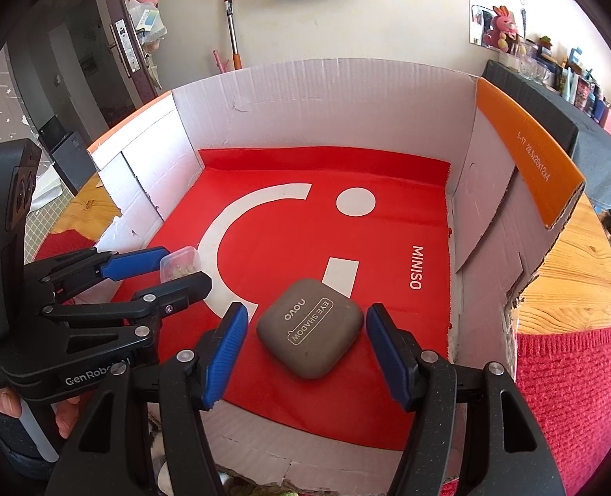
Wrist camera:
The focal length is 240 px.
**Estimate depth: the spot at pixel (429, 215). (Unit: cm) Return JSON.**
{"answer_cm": 17.2}

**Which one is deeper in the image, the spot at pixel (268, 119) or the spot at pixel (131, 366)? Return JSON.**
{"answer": "spot at pixel (268, 119)"}

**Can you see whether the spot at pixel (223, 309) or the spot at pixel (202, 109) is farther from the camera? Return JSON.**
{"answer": "spot at pixel (202, 109)"}

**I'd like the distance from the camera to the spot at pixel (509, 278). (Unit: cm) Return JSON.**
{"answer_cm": 7.9}

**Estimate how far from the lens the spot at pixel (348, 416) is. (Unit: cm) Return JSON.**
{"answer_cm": 10.0}

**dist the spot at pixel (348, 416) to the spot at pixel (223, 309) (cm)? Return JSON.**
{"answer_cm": 10.2}

